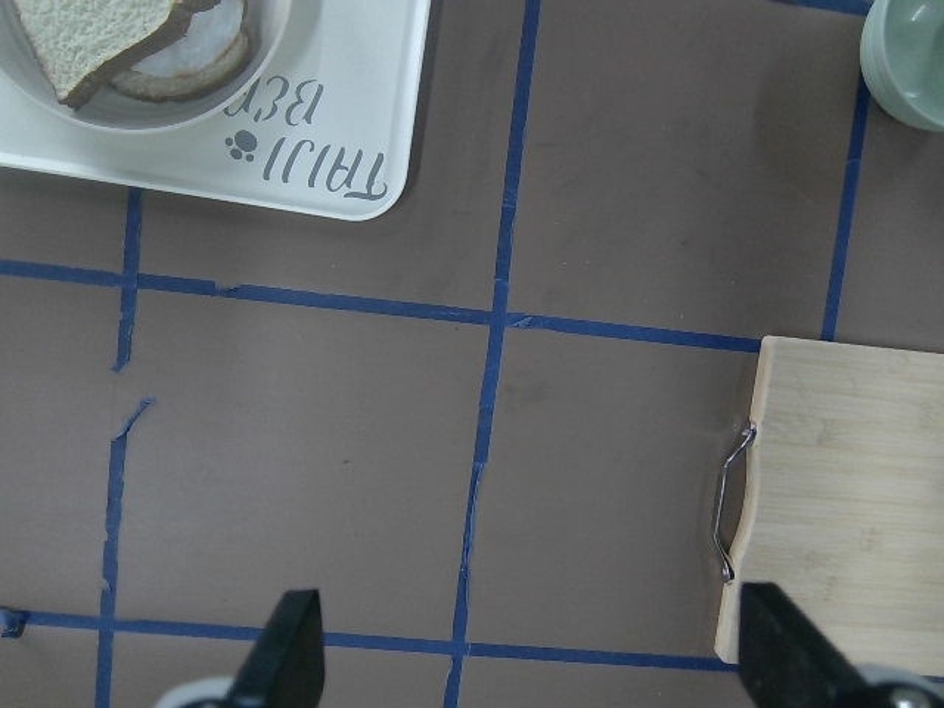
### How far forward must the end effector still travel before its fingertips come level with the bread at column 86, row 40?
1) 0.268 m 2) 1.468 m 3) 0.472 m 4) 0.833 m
1

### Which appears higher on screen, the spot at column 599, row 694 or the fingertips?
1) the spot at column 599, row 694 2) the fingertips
2

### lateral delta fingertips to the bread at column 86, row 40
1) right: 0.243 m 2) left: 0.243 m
2

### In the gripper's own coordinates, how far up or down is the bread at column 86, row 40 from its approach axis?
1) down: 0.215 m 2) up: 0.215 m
2

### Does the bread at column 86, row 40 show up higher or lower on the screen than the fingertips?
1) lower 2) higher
2

